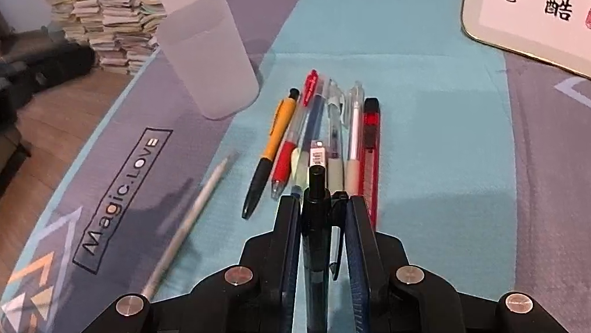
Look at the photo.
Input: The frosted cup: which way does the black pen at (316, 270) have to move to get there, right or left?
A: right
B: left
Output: B
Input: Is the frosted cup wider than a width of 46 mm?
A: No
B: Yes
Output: B
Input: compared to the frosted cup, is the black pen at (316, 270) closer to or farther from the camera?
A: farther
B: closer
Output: B
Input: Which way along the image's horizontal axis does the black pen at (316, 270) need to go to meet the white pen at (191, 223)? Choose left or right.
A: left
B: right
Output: A
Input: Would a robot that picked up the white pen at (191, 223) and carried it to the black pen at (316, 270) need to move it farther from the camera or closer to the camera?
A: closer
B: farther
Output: A
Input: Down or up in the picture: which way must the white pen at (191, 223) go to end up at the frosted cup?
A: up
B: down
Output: A
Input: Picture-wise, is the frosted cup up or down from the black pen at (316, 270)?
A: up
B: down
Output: A
